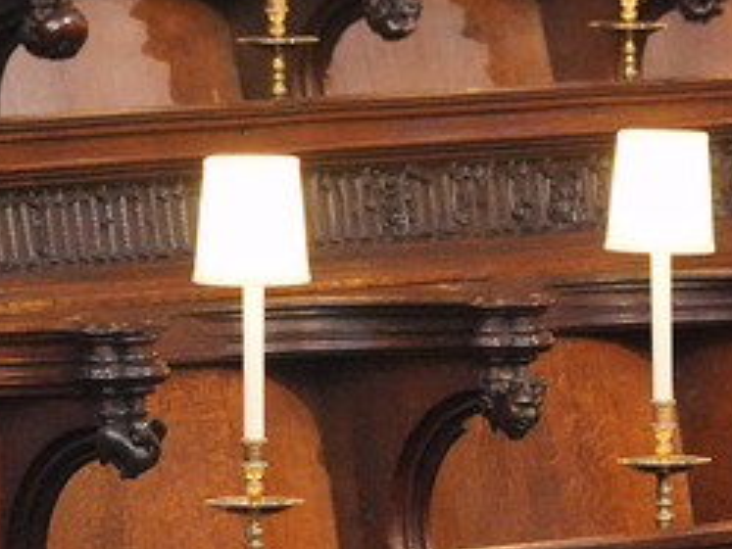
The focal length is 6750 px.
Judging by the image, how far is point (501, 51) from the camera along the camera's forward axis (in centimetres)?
1447

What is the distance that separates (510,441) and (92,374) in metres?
2.03

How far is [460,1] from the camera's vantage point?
14.4m

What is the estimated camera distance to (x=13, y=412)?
34.3ft

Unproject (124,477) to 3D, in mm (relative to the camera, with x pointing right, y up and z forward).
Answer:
(-370, -312, 10372)

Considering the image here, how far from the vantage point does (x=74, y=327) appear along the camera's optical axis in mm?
10219

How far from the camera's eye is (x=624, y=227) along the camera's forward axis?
10.5m

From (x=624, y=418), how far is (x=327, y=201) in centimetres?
66

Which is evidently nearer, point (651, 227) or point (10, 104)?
point (651, 227)

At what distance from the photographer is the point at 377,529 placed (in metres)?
11.5

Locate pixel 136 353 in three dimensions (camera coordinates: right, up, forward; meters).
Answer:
(-0.34, -0.12, 10.15)

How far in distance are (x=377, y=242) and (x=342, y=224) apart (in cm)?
10

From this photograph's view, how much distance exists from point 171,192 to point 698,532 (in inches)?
118

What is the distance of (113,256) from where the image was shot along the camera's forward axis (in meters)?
11.7

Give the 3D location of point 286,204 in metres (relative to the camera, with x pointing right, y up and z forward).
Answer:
(-0.12, 0.10, 9.82)

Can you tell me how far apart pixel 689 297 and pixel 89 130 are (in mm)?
1072

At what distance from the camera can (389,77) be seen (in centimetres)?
1425

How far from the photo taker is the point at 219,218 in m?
9.81

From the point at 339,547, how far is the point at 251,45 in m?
1.50
